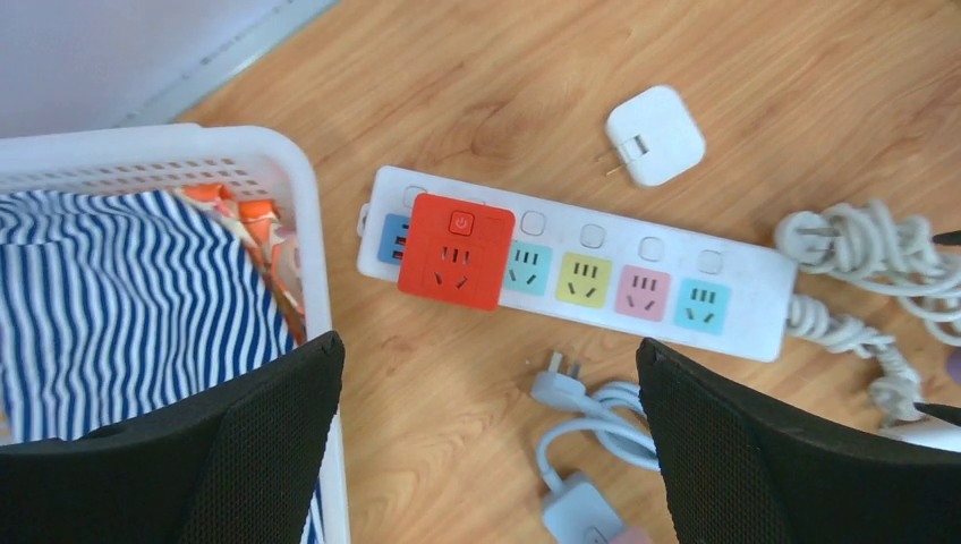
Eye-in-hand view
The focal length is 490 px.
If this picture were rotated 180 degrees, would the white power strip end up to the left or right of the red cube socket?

left

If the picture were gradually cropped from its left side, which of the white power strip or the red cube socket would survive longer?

the white power strip

